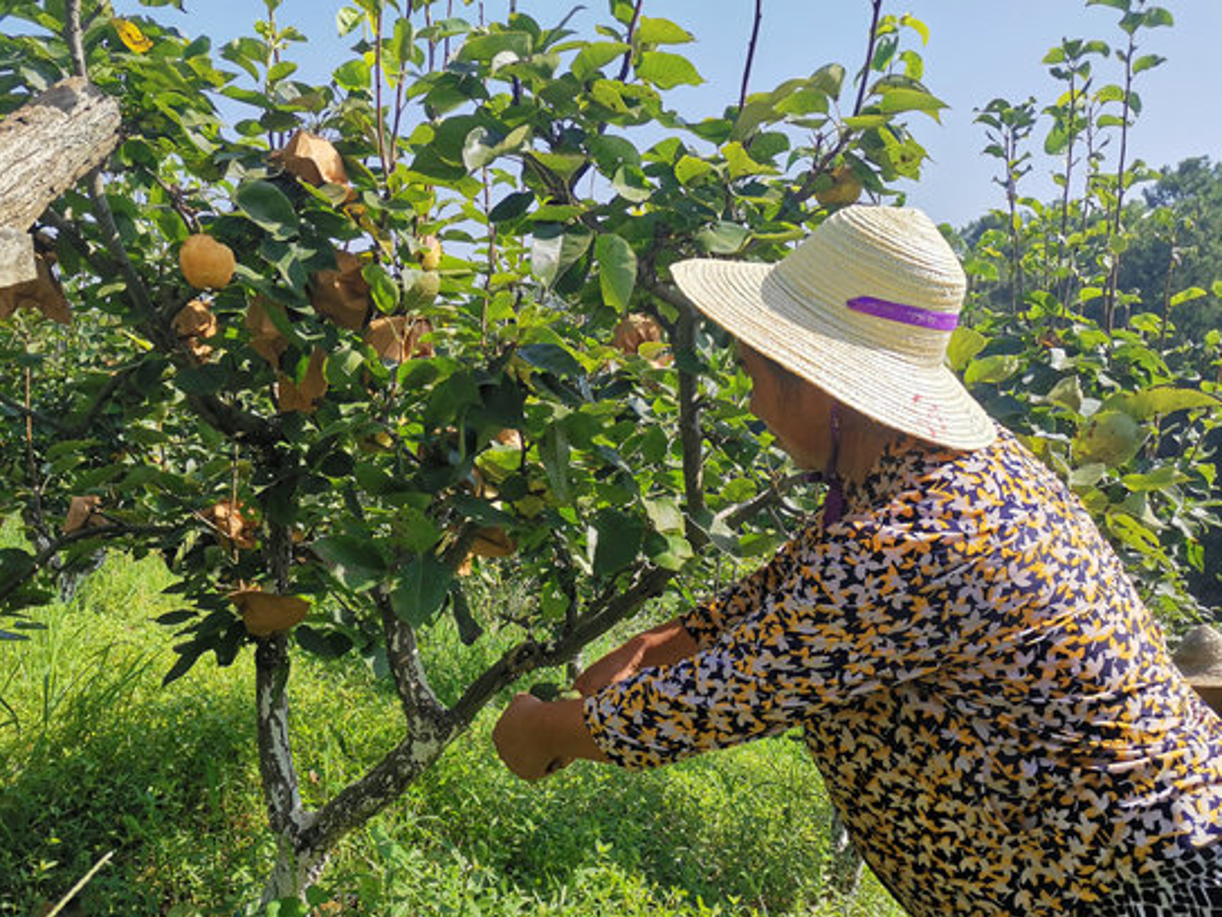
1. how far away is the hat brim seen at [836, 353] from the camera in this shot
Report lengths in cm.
Depth: 142.4 cm.
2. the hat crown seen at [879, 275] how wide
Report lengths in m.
About 0.184 m.
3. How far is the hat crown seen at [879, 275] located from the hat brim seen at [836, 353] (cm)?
I get 10.0 cm.
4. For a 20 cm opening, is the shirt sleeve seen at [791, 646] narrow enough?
Yes
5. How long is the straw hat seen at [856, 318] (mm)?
About 378 mm, I think.
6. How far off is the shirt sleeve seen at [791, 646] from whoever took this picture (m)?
I'd estimate 1.369 m.
